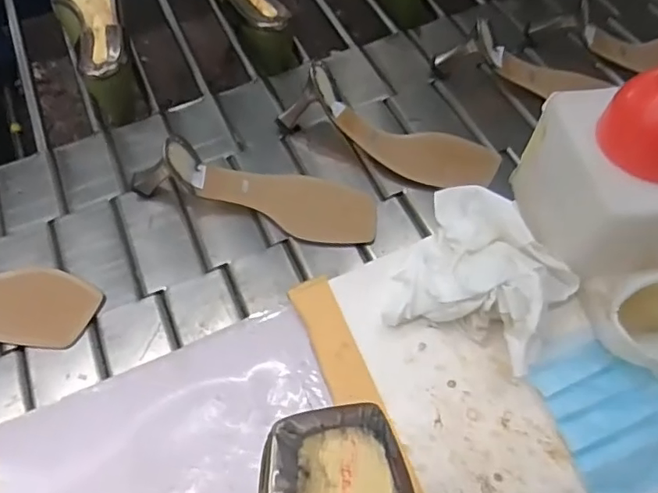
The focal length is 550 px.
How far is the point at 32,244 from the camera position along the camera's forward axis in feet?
1.78

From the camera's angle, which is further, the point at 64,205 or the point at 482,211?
the point at 64,205

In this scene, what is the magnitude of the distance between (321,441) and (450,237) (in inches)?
10.45

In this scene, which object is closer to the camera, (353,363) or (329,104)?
(353,363)

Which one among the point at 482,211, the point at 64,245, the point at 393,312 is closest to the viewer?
the point at 393,312

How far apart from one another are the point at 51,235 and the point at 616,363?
519 mm

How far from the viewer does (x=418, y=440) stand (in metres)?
0.39

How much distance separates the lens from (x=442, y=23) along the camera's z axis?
69.2 cm

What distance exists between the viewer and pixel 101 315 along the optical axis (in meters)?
0.49

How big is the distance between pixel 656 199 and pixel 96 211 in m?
0.50

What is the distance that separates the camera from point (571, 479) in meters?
0.37

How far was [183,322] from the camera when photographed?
493 millimetres

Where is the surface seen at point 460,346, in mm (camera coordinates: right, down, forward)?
(100, 77, 416)

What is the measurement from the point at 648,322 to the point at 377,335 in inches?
8.50

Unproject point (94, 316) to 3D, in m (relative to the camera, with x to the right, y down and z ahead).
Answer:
(-0.212, 0.063, 0.493)

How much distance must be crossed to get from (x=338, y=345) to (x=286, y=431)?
0.687 feet

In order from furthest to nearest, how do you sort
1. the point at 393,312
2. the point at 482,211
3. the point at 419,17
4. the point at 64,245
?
the point at 419,17, the point at 64,245, the point at 482,211, the point at 393,312

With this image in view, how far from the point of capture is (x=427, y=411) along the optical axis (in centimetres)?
39.5

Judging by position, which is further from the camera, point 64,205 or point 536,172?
point 64,205

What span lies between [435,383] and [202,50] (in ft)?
2.37

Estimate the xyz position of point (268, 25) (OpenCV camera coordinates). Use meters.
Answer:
(-0.071, -0.259, 0.639)

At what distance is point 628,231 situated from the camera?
0.37 m

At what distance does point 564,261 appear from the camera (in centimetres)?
41.1
